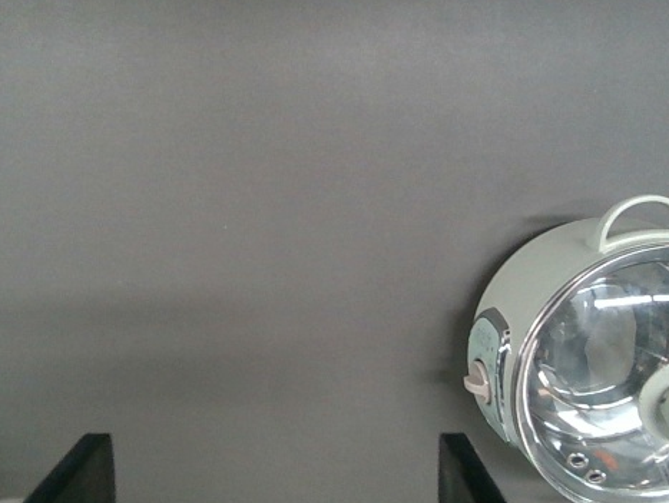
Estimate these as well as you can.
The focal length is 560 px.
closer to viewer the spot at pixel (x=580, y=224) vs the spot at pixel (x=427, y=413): spot at pixel (x=580, y=224)
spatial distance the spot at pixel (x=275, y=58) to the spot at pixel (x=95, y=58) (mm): 174
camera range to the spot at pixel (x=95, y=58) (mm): 520
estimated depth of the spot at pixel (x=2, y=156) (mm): 533
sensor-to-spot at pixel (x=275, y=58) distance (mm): 528
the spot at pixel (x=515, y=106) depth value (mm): 547
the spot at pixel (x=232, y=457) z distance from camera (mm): 605
